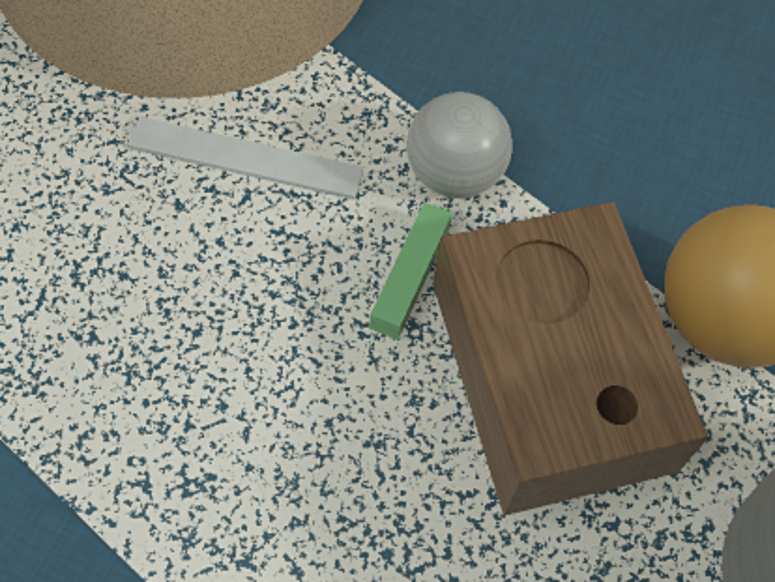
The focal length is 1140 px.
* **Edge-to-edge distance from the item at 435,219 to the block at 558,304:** 0.3 cm
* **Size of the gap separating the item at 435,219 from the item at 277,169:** 3.1 cm
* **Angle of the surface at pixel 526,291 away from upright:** 90°
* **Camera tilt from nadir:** 27°
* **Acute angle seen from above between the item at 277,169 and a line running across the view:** 13°
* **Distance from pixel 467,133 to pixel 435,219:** 4.1 cm
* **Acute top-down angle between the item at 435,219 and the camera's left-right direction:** 67°
